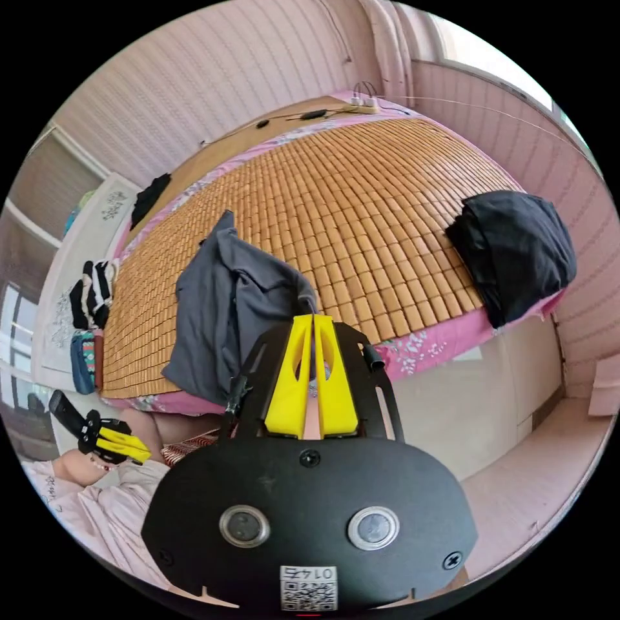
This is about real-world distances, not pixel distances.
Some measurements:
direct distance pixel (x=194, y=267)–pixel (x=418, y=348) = 57.1 centimetres
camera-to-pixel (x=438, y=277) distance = 27.1 centimetres
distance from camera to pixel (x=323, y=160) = 45.6 centimetres
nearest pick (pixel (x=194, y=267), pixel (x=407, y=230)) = pixel (x=407, y=230)
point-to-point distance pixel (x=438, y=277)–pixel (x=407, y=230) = 11.6 centimetres
